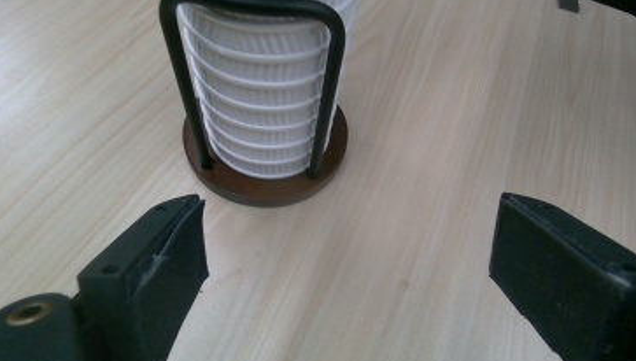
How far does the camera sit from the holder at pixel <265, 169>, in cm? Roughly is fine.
22 cm.
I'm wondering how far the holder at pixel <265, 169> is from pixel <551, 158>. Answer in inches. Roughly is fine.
8 in.
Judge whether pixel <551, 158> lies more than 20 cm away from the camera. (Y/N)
Y.
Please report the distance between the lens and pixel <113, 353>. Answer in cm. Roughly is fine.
7 cm.
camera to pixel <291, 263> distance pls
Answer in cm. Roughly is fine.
22 cm.
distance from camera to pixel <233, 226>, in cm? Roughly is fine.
22 cm.
